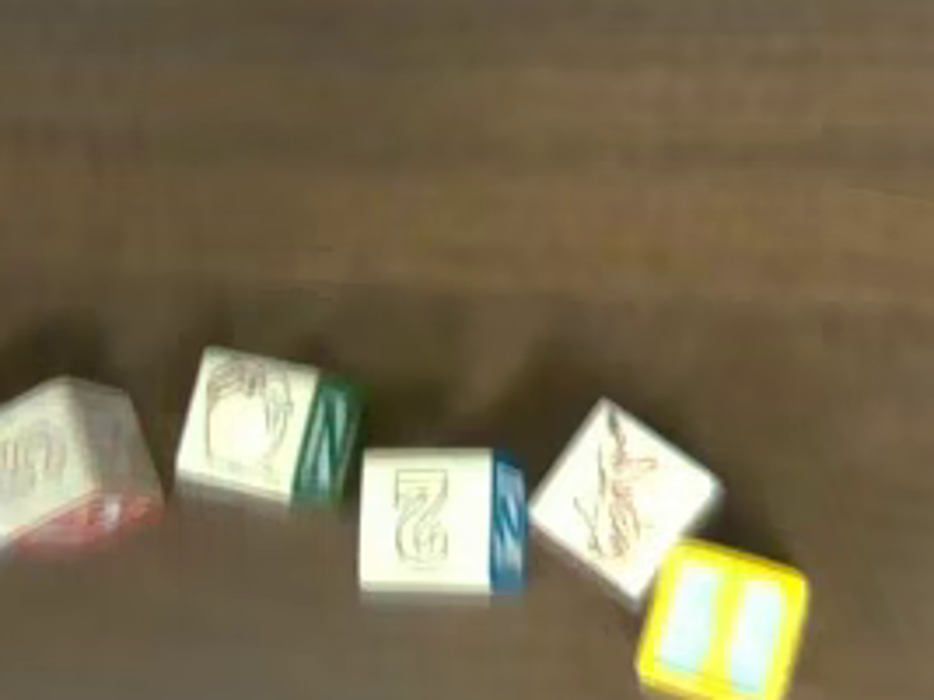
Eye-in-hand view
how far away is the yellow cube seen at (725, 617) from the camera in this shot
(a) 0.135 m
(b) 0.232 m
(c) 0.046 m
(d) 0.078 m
b
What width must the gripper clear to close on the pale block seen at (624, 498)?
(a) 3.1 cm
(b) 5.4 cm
a
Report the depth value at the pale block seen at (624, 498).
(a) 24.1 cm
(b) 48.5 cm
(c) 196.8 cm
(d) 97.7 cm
a
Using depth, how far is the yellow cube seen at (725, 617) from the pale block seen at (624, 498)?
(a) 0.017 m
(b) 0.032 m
b
